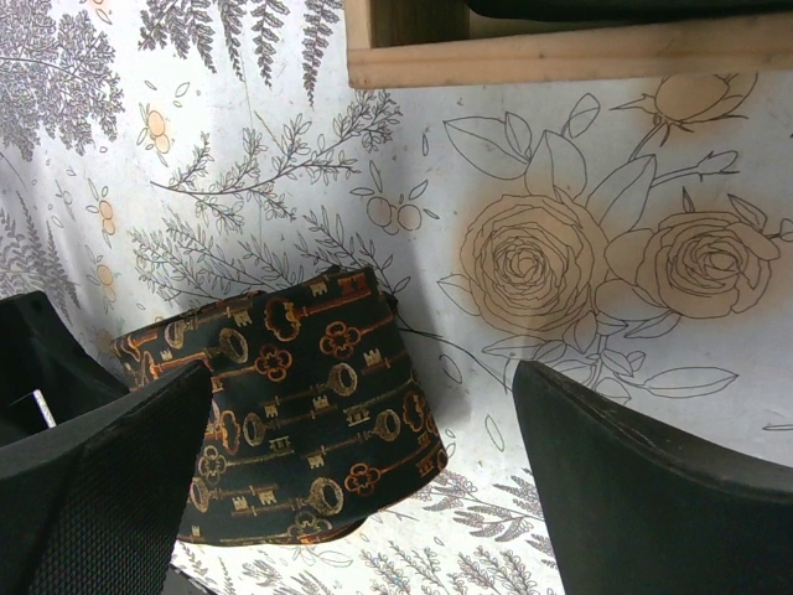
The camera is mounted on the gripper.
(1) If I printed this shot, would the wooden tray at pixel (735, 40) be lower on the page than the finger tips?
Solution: No.
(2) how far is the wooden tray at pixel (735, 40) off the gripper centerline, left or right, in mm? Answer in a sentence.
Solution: The lateral shift required before the jaws line up with the wooden tray at pixel (735, 40) is 49 millimetres to the right.
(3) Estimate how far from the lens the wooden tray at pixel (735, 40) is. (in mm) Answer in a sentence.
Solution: The distance from the camera to the wooden tray at pixel (735, 40) is 69 millimetres.
